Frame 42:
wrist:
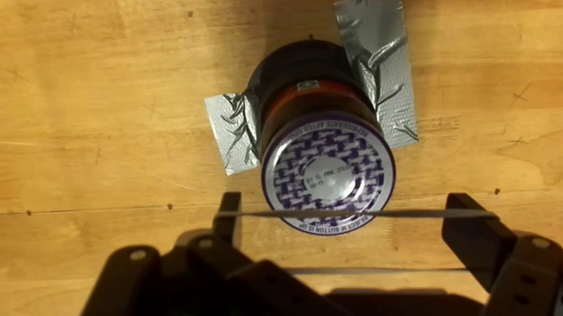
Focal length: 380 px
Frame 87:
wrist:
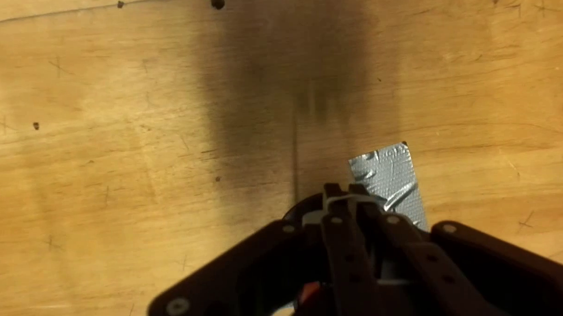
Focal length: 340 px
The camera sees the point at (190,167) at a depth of 27.3 centimeters.
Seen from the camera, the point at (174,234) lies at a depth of 28.8 centimeters.
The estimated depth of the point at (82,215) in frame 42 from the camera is 35.4 centimeters.
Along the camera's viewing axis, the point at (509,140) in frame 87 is 27.3 centimeters out.
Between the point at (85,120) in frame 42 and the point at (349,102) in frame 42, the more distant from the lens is the point at (85,120) in frame 42.
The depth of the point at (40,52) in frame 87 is 24.8 centimeters.
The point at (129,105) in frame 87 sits 25.9 centimeters from the camera.
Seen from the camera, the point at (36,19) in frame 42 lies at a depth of 28.3 centimeters.
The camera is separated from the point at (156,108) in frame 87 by 26.0 centimeters.
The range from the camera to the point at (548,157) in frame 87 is 27.7 centimeters.
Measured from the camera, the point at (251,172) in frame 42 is 33.6 centimeters away.
